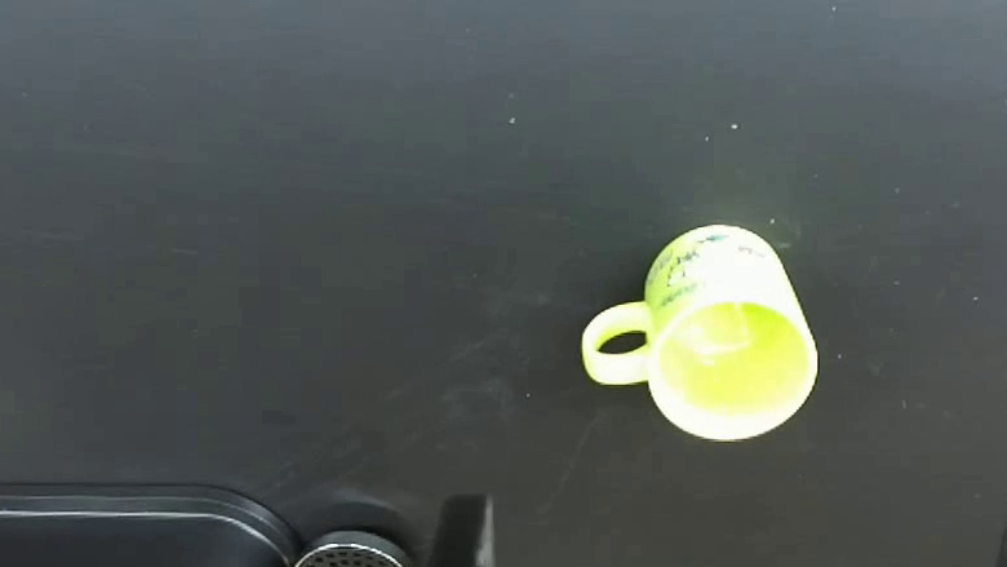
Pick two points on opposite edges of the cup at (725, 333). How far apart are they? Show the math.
Actual span ≈ 9.9 cm
Edge pixels: (656, 403), (785, 274)
Span in pixels = sqrt((785 - 656)^2 + (403 - 274)^2) = 182 px
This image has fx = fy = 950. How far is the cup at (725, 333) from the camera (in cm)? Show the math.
Distance = focal length * actual span / span in pixels = 950 * 9.9 / 182 = 51.7 cm
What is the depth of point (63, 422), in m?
0.641
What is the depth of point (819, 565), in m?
0.689
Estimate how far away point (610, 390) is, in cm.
61.2
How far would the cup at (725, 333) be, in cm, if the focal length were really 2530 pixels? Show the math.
Distance = focal length * actual span / span in pixels = 2530 * 9.9 / 182 = 137.6 cm
